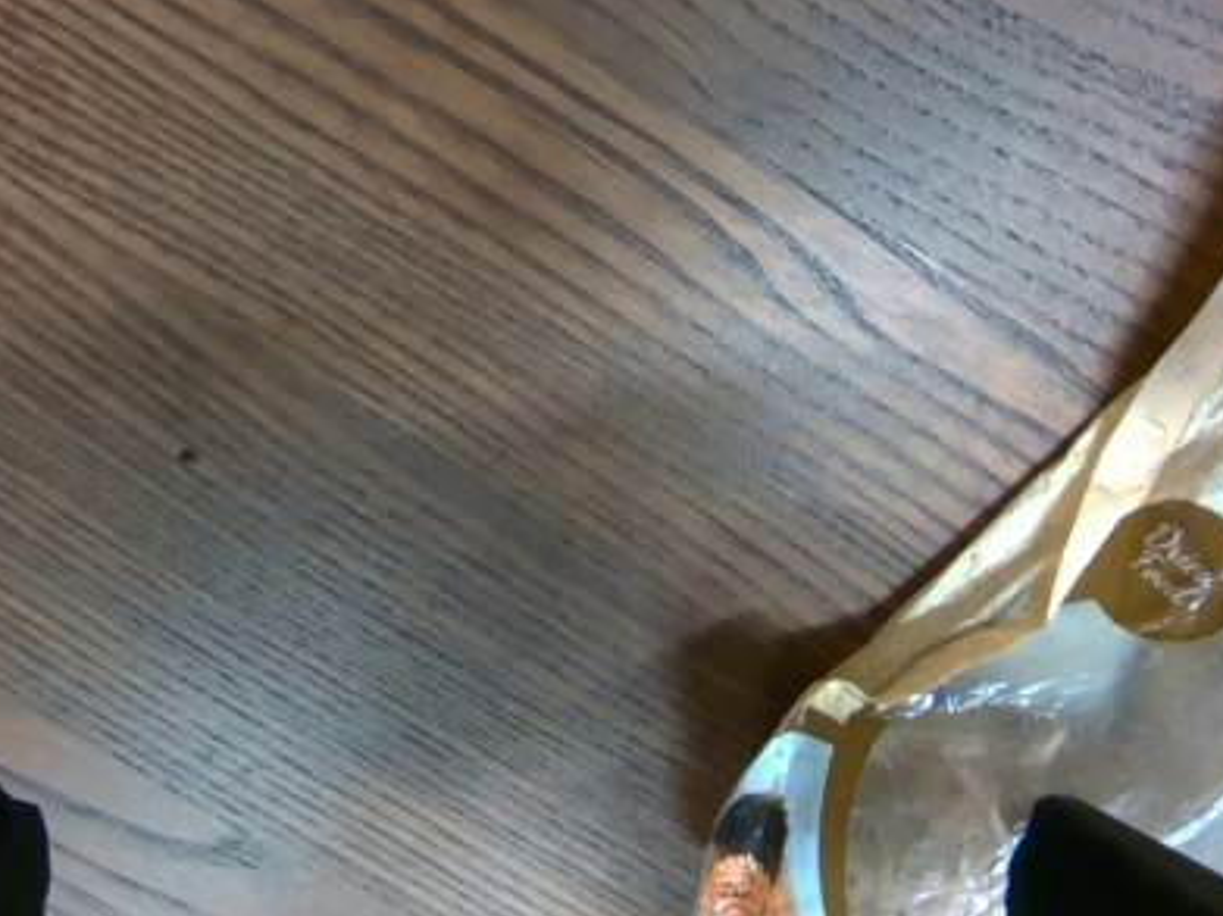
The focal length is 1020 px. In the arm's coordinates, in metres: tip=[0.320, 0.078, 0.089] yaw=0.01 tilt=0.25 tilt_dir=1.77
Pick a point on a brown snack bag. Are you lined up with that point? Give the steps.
Brown snack bag: at (1205, 651)
Spot straight below the gripper: (539, 552)
Offset right in the picture ≈ 0.106 m
Offset up in the picture ≈ -0.005 m
Picture right, in the arm's axes = (cos(yaw), sin(yaw)) = (cos(0.01), sin(0.01)) = (1.000, 0.010)
Picture up, in the arm's axes = (-sin(yaw), cos(yaw)) = (-0.010, 1.000)
Move = offset right * picture right + offset up * picture up = 0.106 * (1.000, 0.010) + (-0.005) * (-0.010, 1.000) = (0.106, -0.004) m
New position = tip + move = (0.320, 0.078) + (0.106, -0.004) = (0.426, 0.074) m
Distance to move = sqrt(0.106^2 + (-0.004)^2) = 0.106 m
Lined up (within 0.02 m)? 0.106 >= 0.02, so no
